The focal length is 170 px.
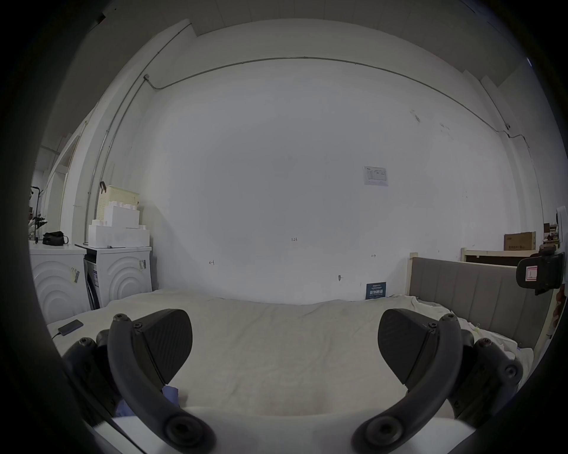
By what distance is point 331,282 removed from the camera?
116.0 cm

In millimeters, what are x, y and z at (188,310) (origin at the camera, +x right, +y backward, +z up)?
(-574, -822, -499)

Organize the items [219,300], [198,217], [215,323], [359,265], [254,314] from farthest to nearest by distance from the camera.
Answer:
[198,217] > [359,265] > [219,300] > [254,314] > [215,323]

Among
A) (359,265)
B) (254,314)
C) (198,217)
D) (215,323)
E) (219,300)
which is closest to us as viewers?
(215,323)

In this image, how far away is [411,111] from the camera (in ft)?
4.027

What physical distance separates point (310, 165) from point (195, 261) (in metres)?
1.209

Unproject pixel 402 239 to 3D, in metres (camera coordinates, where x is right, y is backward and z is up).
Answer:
(0.963, -1.146, -0.096)

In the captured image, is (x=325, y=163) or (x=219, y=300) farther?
(x=325, y=163)

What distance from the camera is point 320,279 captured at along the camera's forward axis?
3.829ft

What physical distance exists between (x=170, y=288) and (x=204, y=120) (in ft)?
5.356

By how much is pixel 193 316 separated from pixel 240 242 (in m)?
0.631

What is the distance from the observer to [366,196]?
1193 mm

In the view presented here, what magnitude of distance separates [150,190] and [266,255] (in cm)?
137.2

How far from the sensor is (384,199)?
1182 millimetres

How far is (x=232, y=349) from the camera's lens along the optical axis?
20.71 inches

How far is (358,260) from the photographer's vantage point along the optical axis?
3.810ft

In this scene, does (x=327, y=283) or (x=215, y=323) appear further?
(x=327, y=283)

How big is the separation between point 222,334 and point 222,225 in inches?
32.37

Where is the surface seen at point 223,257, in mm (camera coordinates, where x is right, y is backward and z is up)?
(-468, -1227, -228)

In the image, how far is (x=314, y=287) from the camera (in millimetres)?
1164

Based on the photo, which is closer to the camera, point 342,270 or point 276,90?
point 342,270

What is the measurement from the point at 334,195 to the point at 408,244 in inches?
29.75

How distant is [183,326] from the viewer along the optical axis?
0.242 ft
